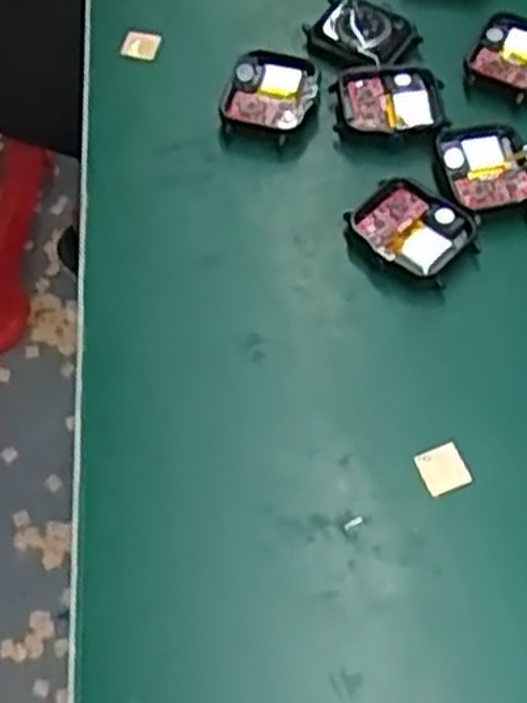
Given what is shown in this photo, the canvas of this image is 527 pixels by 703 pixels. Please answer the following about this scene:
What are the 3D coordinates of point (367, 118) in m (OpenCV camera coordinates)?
(0.044, -0.098, 0.410)

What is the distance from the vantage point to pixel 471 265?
0.38m

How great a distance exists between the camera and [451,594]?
322 millimetres

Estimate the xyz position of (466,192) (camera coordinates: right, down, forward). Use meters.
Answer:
(0.081, -0.064, 0.390)

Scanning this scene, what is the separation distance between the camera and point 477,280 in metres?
0.38

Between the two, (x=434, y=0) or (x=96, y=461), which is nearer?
(x=96, y=461)

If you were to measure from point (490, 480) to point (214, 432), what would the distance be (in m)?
0.10

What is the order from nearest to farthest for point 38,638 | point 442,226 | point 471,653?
point 471,653
point 442,226
point 38,638

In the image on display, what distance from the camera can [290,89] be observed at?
1.377 feet

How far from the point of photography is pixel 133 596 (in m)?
0.34

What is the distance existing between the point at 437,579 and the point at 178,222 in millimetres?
175

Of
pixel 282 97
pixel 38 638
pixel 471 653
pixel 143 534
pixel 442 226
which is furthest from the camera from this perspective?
pixel 38 638

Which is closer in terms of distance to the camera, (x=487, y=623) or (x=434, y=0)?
(x=487, y=623)

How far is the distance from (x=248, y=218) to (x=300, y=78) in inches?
2.66

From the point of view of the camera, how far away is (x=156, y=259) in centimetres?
39.6

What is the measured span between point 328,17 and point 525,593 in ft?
0.85

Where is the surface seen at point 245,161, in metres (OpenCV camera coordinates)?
(-0.008, -0.081, 0.419)

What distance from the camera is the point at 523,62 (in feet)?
1.41

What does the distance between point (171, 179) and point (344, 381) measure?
0.12 meters

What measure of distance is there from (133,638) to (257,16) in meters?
0.29

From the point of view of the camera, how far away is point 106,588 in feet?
1.10

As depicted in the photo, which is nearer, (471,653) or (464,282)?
(471,653)

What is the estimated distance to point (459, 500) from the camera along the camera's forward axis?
338 millimetres
